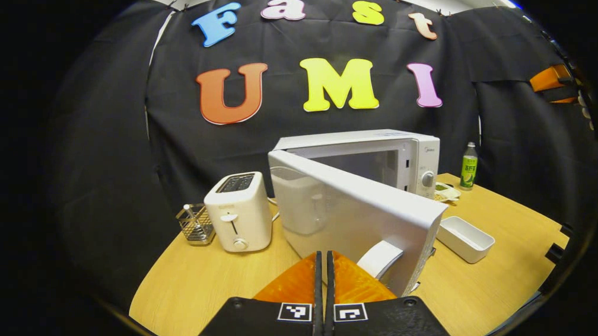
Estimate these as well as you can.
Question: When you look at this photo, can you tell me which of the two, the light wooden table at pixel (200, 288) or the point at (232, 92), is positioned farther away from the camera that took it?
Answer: The point at (232, 92)

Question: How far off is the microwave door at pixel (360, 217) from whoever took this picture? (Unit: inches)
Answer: 5.6 in

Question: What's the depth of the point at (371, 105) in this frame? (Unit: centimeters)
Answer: 77.5 cm

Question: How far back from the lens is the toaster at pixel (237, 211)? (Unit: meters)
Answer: 0.358 m

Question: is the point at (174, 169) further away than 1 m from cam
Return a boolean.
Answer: False

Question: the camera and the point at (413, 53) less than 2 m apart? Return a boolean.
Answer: True

